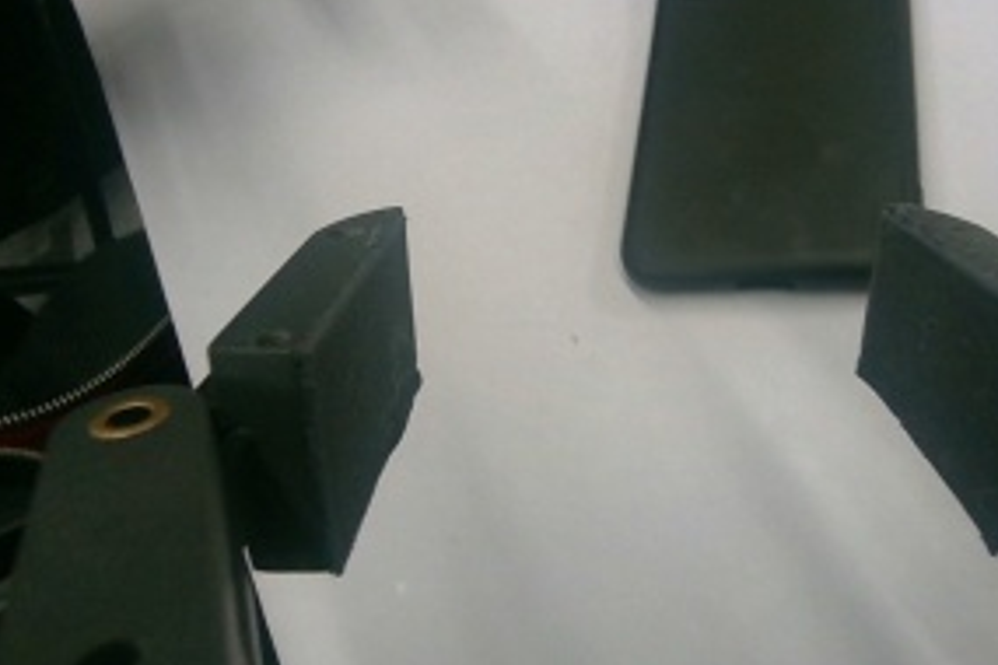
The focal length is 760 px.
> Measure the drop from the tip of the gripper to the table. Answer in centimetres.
8.3 centimetres
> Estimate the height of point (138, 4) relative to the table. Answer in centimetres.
0.0 centimetres
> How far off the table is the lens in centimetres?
18.2 centimetres
